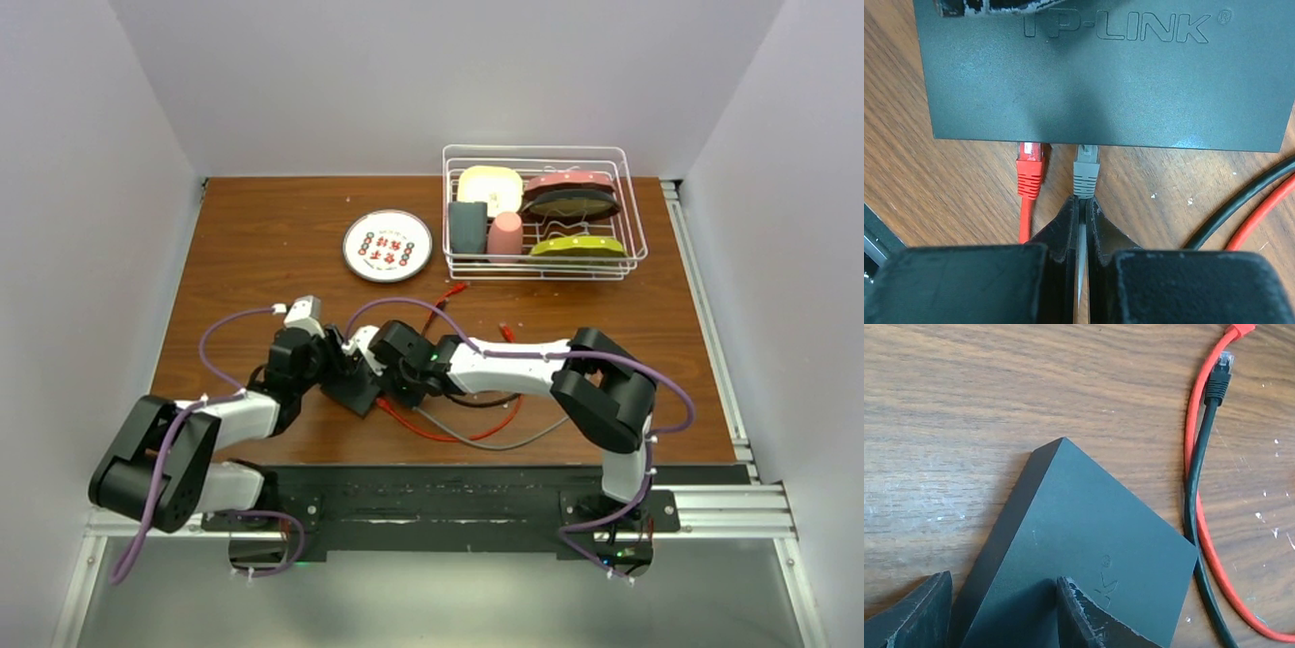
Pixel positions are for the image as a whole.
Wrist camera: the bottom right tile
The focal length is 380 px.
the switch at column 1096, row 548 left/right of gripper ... right
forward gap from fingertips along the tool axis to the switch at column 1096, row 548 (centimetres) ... 1.5
